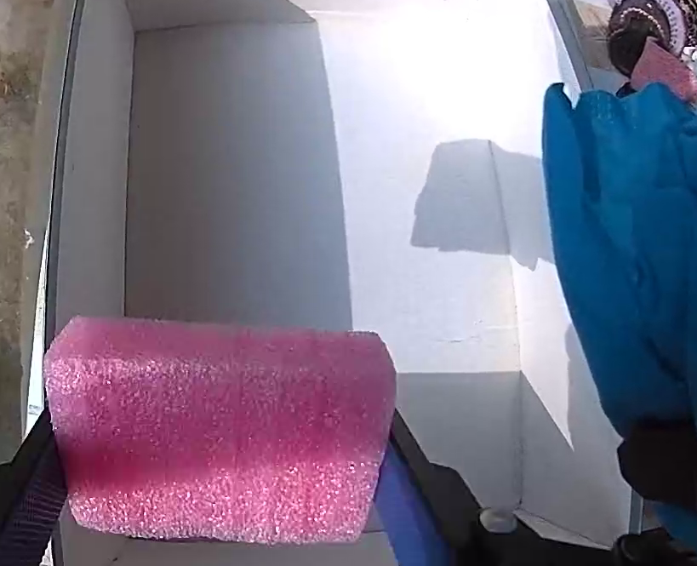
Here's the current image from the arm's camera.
**Is point (459, 389) more than 10 centimeters from where the picture was taken? Yes or no?**
Yes.

**How far is point (505, 192) from me, looking through this camera? In cm, please.**
27.0 centimeters.

**What's the camera depth reading for point (47, 337)? In cm, please.**
13.1 centimeters.

**How far do you reckon point (47, 337) is from point (372, 458)? In cm, please.**
9.8 centimeters.

**Determine the distance from point (459, 389) to point (505, 192). In cm, please.**
10.4 centimeters.

**Am I right that point (372, 458) is closer to the camera than point (29, 500), or not? Yes or no?**
No.

**Which is closest to the camera between point (452, 193) and point (106, 74)?**
Point (106, 74).

